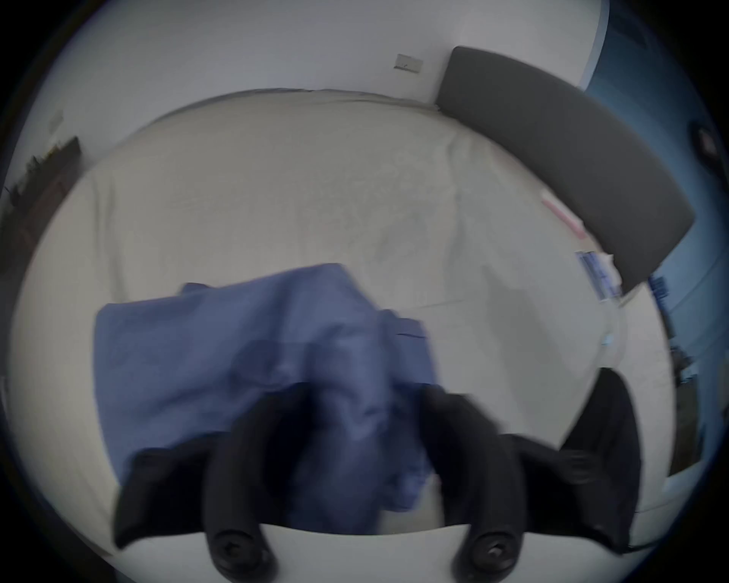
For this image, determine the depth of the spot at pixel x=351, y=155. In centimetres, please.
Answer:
32.5 centimetres, roughly.
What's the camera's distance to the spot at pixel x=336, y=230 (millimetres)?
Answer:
216 millimetres, roughly.
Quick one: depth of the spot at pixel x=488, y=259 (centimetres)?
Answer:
Maybe 24.8 centimetres.
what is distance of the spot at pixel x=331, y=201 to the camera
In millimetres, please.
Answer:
Estimated at 241 millimetres.
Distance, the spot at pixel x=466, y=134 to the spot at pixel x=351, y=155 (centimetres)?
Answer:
The distance is about 68.8 centimetres.
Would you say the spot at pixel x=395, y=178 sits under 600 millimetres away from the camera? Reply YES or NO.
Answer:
YES
